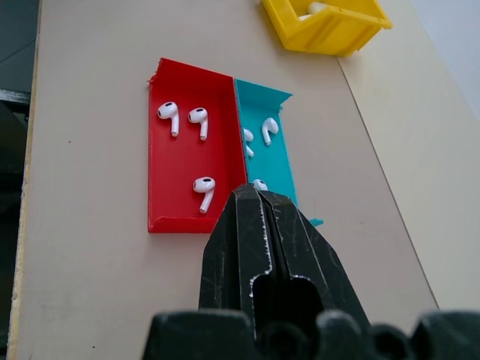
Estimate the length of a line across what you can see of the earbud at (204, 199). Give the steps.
True size ≈ 3.1 cm
Edge pixels: (204, 177), (204, 213)
Size in the image = 213 - 177 = 36 px
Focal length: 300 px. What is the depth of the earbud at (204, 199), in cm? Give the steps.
Distance = focal length · true size / size in the image = 300 · 3.1 / 36 = 25.8 cm
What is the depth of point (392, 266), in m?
0.328
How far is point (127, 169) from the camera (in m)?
0.237
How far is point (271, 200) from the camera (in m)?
0.079
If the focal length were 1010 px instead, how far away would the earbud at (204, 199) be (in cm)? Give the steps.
Distance = focal length · true size / size in the image = 1010 · 3.1 / 36 = 87.0 cm
